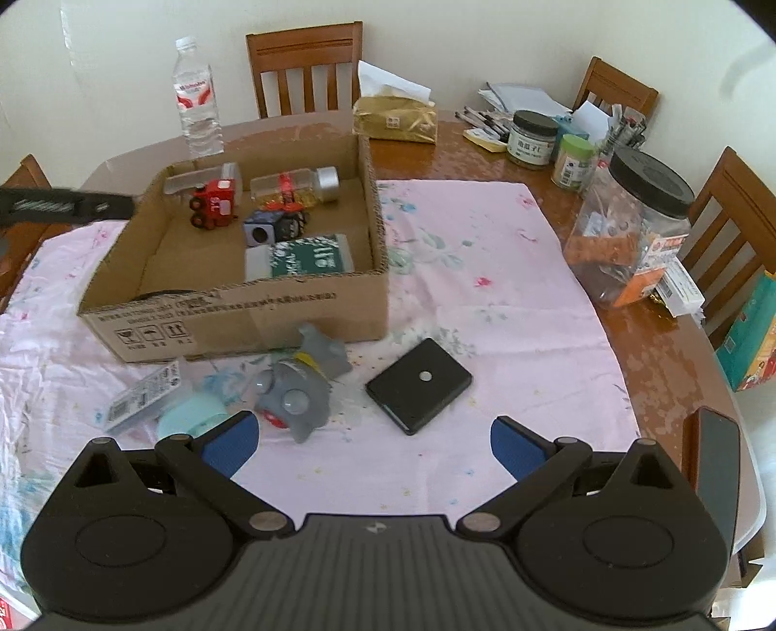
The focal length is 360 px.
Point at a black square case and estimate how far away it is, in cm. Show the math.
Location: (420, 384)
Opposite edges: (397, 359), (442, 411)
Size in pixels = √((442 − 397)² + (411 − 359)²) = 69 px
Real size ≈ 5.2 cm
Depth = focal length × real size / size in pixels = 360 × 5.2 / 69 = 27.1 cm
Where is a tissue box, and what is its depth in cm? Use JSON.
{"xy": [396, 117], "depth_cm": 48.0}
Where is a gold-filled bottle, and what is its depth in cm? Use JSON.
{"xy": [296, 190], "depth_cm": 34.5}
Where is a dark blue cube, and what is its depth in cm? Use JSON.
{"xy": [272, 228], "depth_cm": 31.1}
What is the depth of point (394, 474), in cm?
23.1
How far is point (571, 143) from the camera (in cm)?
39.5
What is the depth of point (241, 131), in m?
0.57
